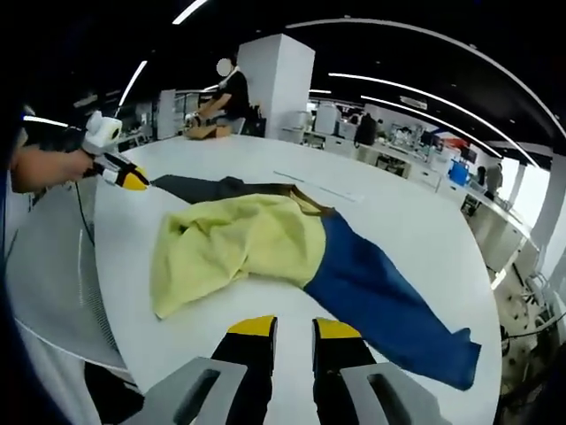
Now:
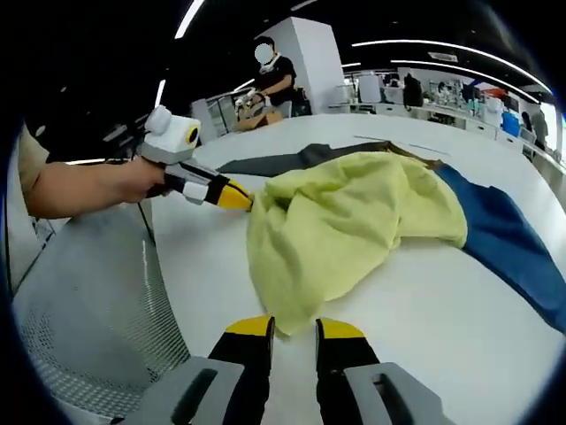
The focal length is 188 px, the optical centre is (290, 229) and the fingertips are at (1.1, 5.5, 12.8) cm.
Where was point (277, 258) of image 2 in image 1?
[164, 270]
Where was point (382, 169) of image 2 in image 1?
[256, 215]
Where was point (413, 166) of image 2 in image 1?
[292, 214]
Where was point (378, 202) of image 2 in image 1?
[234, 242]
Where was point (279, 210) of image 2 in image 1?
[177, 235]
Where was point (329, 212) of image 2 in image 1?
[207, 243]
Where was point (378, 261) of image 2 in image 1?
[218, 286]
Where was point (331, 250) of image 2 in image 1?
[192, 271]
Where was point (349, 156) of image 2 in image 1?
[249, 196]
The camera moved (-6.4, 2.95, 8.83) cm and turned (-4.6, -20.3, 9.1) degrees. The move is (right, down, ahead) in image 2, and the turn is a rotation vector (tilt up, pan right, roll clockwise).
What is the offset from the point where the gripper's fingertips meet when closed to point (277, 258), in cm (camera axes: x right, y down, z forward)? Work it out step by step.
Match in image 1: (164, 270)
Lens distortion: too large to triangulate
Depth by eye ≈ 15.6 cm
Right of the camera = (x - centre x) · depth / focal length = (277 - 290) · 15.6 / 188 = -1.1 cm
Down from the camera = (y - centre y) · depth / focal length = (258 - 229) · 15.6 / 188 = 2.4 cm
Offset = (right, down, depth) - fingertips = (-1.1, 2.4, 15.6) - (1.1, 5.5, 12.8) = (-2.2, -3.1, 2.8) cm
If I closed now, would that point be between the fingertips? no
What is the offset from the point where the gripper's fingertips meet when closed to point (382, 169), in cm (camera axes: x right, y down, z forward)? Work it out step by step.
Match in image 1: (256, 215)
Lens distortion: too large to triangulate
Depth by eye ≈ 18.0 cm
Right of the camera ≈ 10.1 cm
Down from the camera ≈ -6.5 cm
Offset = (right, down, depth) - fingertips = (10.1, -6.5, 18.0) - (1.1, 5.5, 12.8) = (9.0, -12.0, 5.2) cm
If I closed now, would that point be between the fingertips? no
